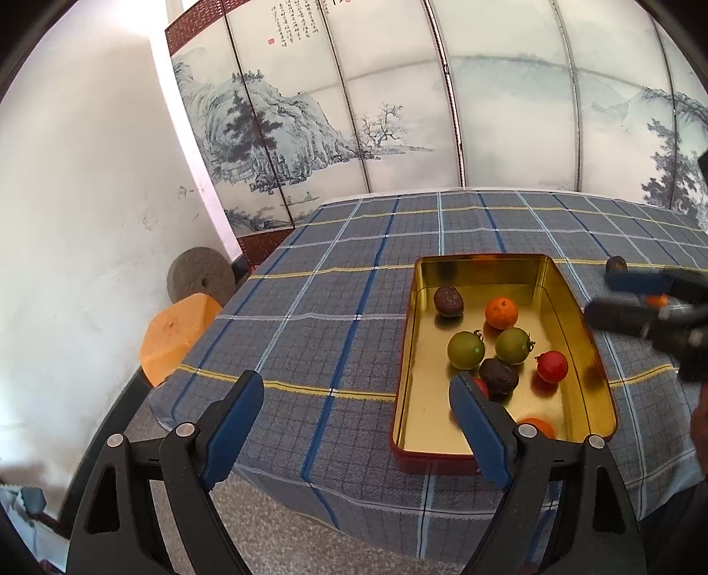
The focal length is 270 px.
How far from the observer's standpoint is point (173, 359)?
69.0 cm

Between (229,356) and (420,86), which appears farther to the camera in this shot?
(420,86)

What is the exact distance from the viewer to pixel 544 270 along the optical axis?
0.291m

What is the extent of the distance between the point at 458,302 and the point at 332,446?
0.679ft

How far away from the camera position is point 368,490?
182 millimetres

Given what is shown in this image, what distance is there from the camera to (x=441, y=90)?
2.543 feet

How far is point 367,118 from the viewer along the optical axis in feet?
3.412

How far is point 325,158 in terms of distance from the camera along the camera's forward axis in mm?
1259

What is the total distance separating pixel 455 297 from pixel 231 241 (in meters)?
1.846

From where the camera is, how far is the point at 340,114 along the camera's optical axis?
1.081 metres

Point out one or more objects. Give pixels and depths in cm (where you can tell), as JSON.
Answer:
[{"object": "painted folding screen", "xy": [398, 111], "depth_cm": 93.5}, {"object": "round grey stone", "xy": [202, 279], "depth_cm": 149.7}, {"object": "gold tin tray", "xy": [595, 354]}, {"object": "orange stool", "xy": [177, 332], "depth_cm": 73.4}, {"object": "plaid table", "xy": [354, 274], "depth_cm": 43.4}]

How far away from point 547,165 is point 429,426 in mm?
1098

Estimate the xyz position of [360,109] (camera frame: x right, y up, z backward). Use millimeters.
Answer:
(27, 865, -1023)

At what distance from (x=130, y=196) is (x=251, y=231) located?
86.3 cm

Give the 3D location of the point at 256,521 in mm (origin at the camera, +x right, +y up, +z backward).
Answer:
(-328, -744, -636)

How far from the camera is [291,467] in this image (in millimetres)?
210

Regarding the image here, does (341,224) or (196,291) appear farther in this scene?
(196,291)

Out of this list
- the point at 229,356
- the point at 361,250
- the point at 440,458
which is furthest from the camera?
the point at 361,250
